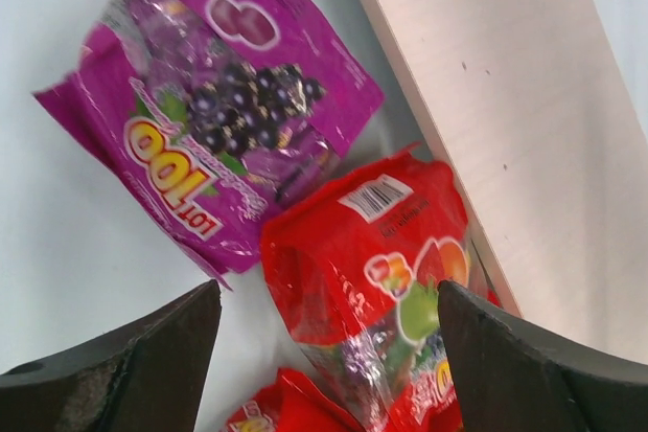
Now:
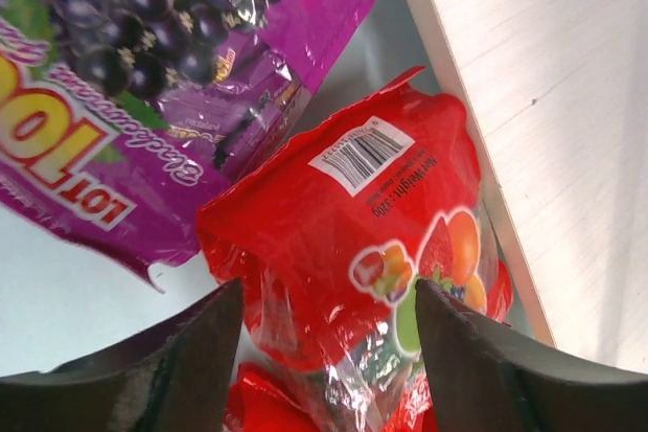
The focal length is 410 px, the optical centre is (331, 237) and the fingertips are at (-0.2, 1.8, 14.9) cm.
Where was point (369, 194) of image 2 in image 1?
[379, 222]
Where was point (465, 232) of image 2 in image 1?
[454, 257]
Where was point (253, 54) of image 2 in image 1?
[303, 132]
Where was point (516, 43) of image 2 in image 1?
[488, 126]
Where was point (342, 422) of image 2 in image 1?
[359, 388]
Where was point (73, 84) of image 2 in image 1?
[193, 146]
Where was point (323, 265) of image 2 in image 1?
[347, 265]
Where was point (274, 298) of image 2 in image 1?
[311, 290]
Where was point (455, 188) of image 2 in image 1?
[444, 224]
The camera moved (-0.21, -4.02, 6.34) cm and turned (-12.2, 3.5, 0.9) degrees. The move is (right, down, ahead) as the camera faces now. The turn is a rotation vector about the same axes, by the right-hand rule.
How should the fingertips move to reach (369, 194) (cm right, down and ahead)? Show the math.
In image 1: (379, 222)
Lens distortion: small
Corrected for the turn = (379, 222) rotated by (12.2, -3.5, -0.9) degrees = (354, 132)
Disparity in y = 132 − 194 = -62 px
Pixels from centre = 132 − 237 = -105 px
Depth = (focal length × move down − pixels from centre × move ahead) ÷ disparity = (410 × (-4.02) − (-105) × 6.34) ÷ (-62) = (-1648.2 − (-665.7)) ÷ (-62) = -982.5 ÷ (-62) = 15.8 cm
Right of the camera = (x − centre x) × depth ÷ focal length = (369 − 331) × 15.8 ÷ 410 = 1.5 cm
Down from the camera = (y − centre y) × depth ÷ focal length = (194 − 237) × 15.8 ÷ 410 = -1.7 cm
Offset = (right, down, depth) − fingertips = (1.5, -1.7, 15.8) − (-0.2, 1.8, 14.9) = (1.7, -3.5, 0.9) cm
Between the fingers? no
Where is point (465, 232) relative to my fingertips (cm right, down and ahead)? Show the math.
In image 1: (454, 257)
Lens distortion: small
Corrected for the turn = (454, 257) rotated by (12.2, -3.5, -0.9) degrees = (428, 168)
Disparity in y = 168 − 232 = -64 px
Pixels from centre = 168 − 237 = -69 px
Depth = (focal length × move down − pixels from centre × move ahead) ÷ disparity = (410 × (-4.02) − (-69) × 6.34) ÷ (-64) = (-1648.2 − (-437.46)) ÷ (-64) = -1210.74 ÷ (-64) = 18.9 cm
Right of the camera = (x − centre x) × depth ÷ focal length = (465 − 331) × 18.9 ÷ 410 = 6.2 cm
Down from the camera = (y − centre y) × depth ÷ focal length = (232 − 237) × 18.9 ÷ 410 = -0.2 cm
Offset = (right, down, depth) − fingertips = (6.2, -0.2, 18.9) − (-0.2, 1.8, 14.9) = (6.4, -2.0, 4.0) cm
Between the fingers? no
